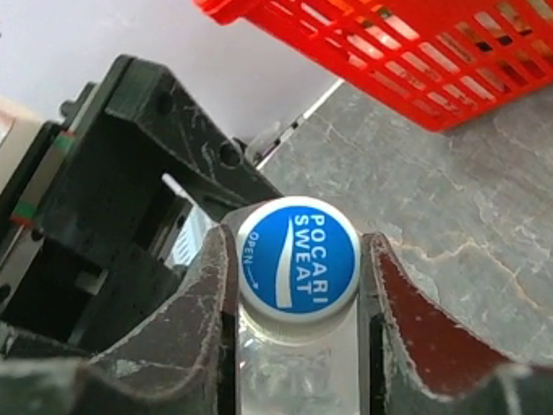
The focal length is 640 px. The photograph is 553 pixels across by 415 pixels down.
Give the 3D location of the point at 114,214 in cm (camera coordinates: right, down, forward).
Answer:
(-5.4, 0.2, 21.5)

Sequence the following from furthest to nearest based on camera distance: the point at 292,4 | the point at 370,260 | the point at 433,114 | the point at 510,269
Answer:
the point at 433,114
the point at 510,269
the point at 292,4
the point at 370,260

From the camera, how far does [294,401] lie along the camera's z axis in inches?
6.61

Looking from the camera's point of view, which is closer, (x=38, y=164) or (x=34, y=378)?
(x=34, y=378)

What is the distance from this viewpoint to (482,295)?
1.442 feet

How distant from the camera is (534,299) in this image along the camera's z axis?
41.1cm

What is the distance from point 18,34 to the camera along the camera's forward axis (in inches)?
26.03

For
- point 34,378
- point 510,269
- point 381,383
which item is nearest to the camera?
point 34,378

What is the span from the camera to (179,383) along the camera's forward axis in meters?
0.068

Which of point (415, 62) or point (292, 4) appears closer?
point (292, 4)

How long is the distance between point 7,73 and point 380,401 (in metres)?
0.681

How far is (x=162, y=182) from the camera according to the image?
24.2 centimetres

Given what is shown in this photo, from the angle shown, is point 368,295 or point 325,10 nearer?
point 368,295

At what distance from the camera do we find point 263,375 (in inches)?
6.67

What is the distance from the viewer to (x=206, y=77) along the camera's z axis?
2.417 ft

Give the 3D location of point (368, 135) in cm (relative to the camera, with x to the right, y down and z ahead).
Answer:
(8.9, -7.0, 60.5)

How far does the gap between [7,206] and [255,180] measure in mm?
81

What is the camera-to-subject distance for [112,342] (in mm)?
233

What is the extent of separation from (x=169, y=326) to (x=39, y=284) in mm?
126

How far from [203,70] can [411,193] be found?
0.315 metres

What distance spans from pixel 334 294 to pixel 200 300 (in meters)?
0.041

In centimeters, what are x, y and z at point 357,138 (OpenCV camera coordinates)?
(8.0, -6.8, 61.7)

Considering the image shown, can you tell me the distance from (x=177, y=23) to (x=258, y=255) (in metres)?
0.597
